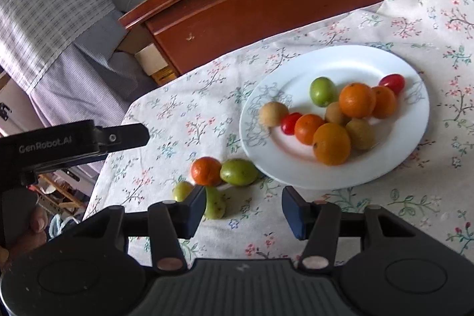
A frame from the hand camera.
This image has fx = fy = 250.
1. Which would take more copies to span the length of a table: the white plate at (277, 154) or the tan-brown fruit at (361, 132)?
the tan-brown fruit
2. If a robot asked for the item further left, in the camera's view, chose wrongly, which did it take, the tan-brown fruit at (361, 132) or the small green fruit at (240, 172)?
the tan-brown fruit
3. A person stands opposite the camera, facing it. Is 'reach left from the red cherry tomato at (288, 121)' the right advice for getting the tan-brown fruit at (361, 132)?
yes
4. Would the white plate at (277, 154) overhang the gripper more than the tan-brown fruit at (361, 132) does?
yes
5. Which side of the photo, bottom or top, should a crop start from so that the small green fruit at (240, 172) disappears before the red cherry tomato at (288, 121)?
bottom
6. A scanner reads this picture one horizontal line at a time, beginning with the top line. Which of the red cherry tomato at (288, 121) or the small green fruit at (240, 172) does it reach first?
the red cherry tomato
